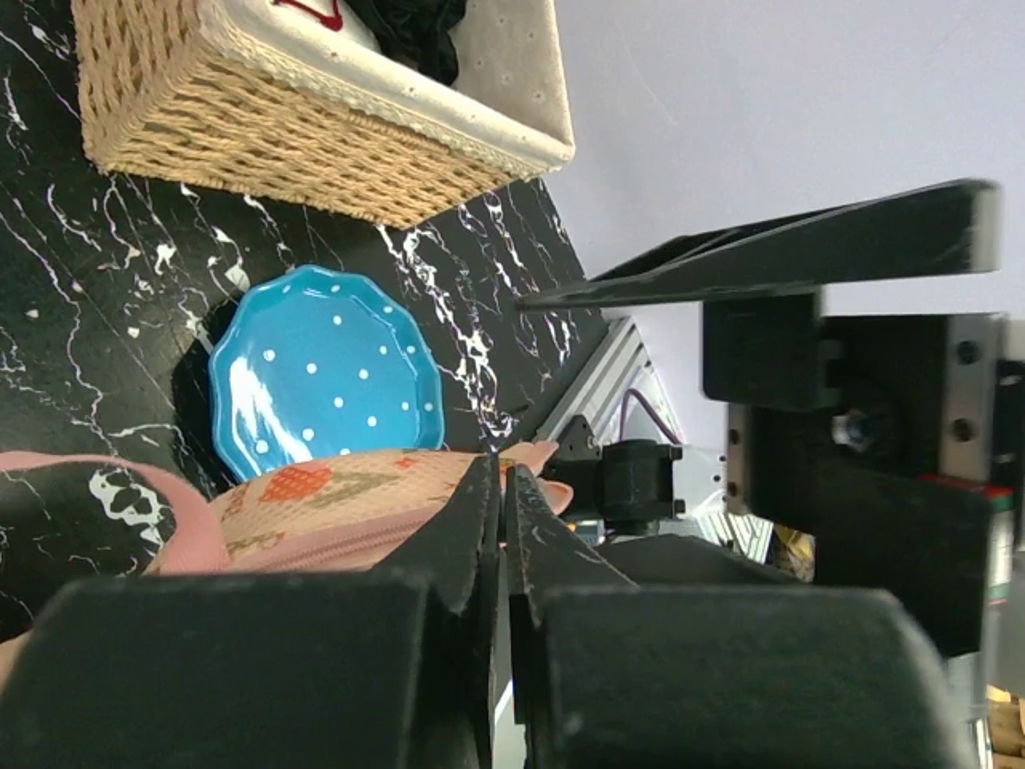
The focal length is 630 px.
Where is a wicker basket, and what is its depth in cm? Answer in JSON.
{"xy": [200, 95], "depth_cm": 30.9}
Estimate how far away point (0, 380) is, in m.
0.312
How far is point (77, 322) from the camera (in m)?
0.342
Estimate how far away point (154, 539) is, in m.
0.357
